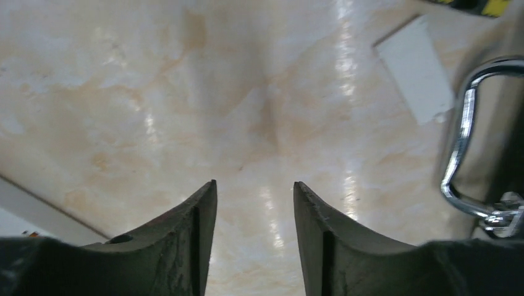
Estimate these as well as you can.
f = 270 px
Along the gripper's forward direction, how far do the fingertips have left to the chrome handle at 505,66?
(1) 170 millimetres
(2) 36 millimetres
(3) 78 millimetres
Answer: (2) 36 millimetres
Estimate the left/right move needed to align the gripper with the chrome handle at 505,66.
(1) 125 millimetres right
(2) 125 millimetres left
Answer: (1) 125 millimetres right
